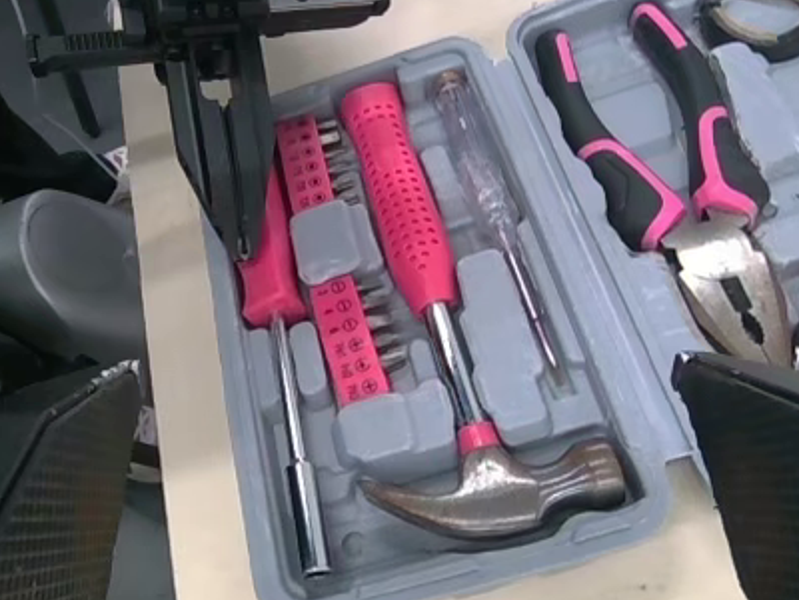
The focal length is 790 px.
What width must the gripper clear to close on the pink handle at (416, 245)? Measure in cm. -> 2.0
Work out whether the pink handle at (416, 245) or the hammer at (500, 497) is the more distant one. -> pink handle
